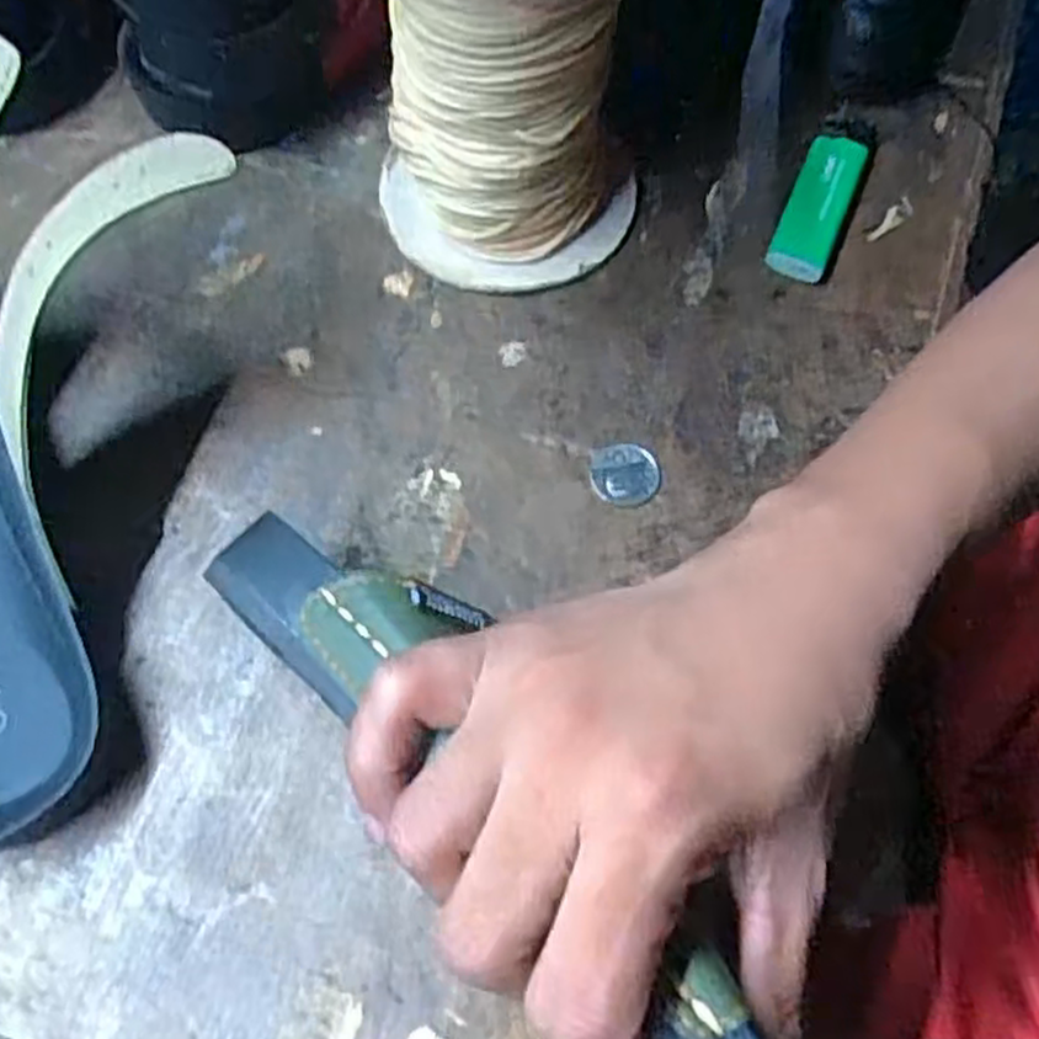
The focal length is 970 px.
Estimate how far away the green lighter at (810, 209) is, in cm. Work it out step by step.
Edge pixels: (846, 137), (789, 279)
True size: about 6.3 cm
Size in pixels = sqrt((846 - 789)^2 + (279 - 137)^2) = 153 px
Depth = focal length * true size / size in pixels = 970 * 6.3 / 153 = 39.9 cm
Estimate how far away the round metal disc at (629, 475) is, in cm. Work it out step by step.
Edge pixels: (589, 475), (661, 475)
True size: about 2.6 cm
Size in pixels = 661 - 589 = 72 px
Depth = focal length * true size / size in pixels = 970 * 2.6 / 72 = 35.0 cm
